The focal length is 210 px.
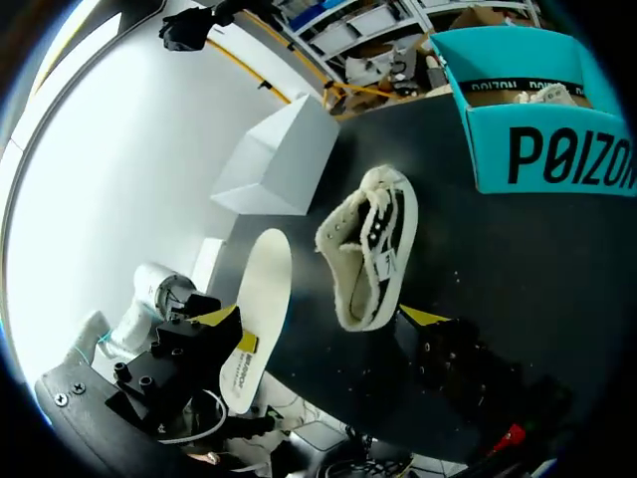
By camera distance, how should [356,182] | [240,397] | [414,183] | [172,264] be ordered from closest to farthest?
[240,397] → [414,183] → [356,182] → [172,264]

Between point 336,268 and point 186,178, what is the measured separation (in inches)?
59.24

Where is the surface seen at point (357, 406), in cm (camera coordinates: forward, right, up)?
(23.5, 5.8, -25.5)

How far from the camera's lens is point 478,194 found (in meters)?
0.245

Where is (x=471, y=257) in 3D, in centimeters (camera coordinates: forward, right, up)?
(22.6, 20.3, -2.8)

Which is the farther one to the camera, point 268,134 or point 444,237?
point 268,134

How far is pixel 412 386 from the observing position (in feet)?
0.673

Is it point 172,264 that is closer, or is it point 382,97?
point 172,264

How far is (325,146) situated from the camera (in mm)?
514

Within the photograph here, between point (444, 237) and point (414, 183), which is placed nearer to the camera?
point (444, 237)

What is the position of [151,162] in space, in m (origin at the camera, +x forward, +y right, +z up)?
(1.087, -1.200, 0.527)

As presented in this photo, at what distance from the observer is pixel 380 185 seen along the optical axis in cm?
30.1

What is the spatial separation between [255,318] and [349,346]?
159 millimetres

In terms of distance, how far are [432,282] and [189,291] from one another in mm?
360

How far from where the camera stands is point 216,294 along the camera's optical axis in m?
0.659

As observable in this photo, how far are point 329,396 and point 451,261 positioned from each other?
0.919ft

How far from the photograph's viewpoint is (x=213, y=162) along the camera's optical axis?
1434 millimetres

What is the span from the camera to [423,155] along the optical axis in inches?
13.22

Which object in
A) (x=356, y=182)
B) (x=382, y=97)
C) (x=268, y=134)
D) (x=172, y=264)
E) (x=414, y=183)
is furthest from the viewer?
(x=382, y=97)

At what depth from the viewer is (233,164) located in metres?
0.693

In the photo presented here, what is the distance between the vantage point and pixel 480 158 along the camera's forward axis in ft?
0.612

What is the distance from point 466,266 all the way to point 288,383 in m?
0.367

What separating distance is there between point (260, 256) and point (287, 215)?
0.303m
